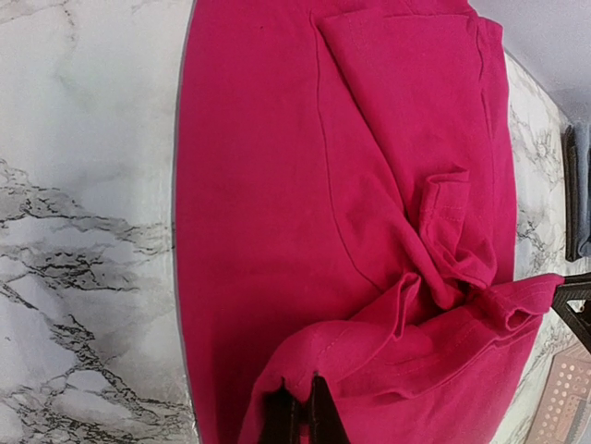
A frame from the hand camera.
Weighing pixel (537, 191) against pixel (379, 261) for camera distance, the nearer is pixel (379, 261).
The photo places pixel (106, 98) at a depth of 10 cm.
Relative to the camera, pixel (357, 310) sits at a depth of 15 cm.
In the real scene, pixel (537, 191) and pixel (504, 83) are separated by 14 cm, point to point.
Of pixel (305, 128) and pixel (504, 83), the one with the larger depth is pixel (504, 83).
From the look of it, pixel (401, 345) is 15 cm from the camera.
